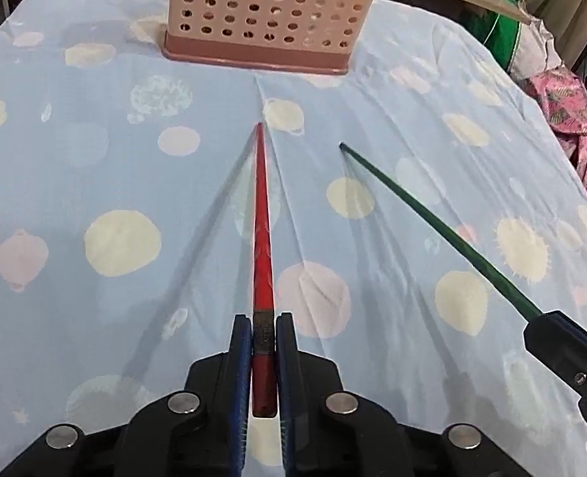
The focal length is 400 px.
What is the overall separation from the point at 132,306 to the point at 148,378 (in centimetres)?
4.0

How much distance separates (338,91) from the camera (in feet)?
1.129

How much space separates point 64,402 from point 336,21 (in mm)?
356

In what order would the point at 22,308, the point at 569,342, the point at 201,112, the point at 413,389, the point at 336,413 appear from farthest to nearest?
the point at 201,112 > the point at 413,389 > the point at 22,308 > the point at 569,342 > the point at 336,413

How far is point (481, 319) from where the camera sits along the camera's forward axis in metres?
0.246

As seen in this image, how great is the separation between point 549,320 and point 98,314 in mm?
222

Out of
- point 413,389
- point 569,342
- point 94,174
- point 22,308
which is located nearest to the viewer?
point 569,342

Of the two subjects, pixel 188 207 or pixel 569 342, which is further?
pixel 188 207

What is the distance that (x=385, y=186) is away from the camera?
0.952 ft

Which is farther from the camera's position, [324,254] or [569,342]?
[324,254]

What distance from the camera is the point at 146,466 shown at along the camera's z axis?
5.7 centimetres

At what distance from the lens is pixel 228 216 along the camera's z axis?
0.800 feet

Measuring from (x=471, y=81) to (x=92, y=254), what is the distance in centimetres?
46.2

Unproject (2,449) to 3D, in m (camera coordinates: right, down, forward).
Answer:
(-0.140, 0.107, 0.136)

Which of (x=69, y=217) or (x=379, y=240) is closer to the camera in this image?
(x=69, y=217)

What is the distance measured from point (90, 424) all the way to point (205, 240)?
123mm

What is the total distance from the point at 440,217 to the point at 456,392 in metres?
0.131

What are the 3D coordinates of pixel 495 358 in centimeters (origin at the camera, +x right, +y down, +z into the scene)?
(13.4, 8.0, 23.2)

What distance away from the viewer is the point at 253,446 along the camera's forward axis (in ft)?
0.573

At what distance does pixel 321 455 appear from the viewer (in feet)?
0.224

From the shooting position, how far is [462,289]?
256 mm

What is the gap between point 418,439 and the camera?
72 mm

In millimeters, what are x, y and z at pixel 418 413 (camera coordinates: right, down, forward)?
(71, 98, 202)
